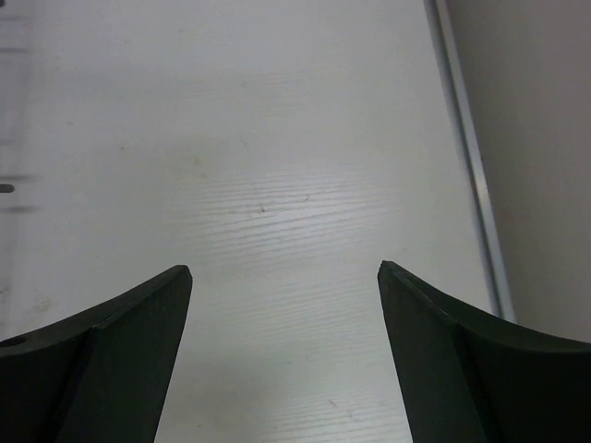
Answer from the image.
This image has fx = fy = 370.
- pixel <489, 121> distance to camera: 13.3 inches
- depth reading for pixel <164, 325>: 4.7 inches
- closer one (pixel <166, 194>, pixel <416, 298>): Pixel <416, 298>
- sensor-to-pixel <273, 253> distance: 11.4 inches
